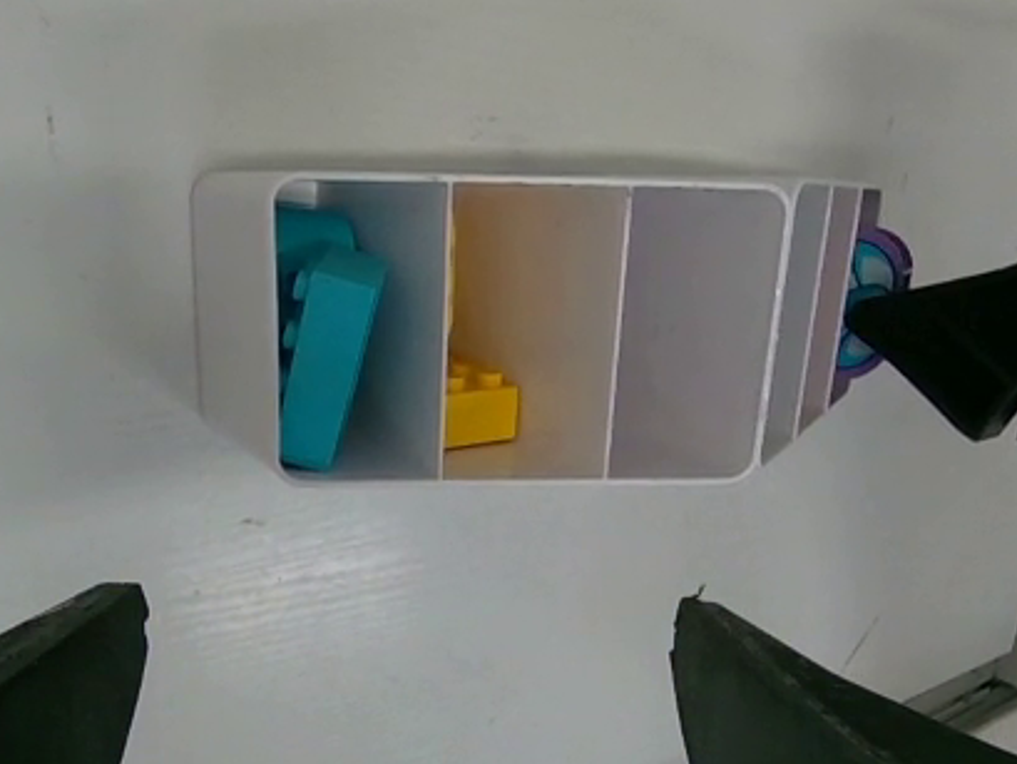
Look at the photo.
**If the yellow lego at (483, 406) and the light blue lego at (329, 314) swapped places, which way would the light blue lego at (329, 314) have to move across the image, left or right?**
Right.

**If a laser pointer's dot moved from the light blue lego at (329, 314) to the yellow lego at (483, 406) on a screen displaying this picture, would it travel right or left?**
Right.

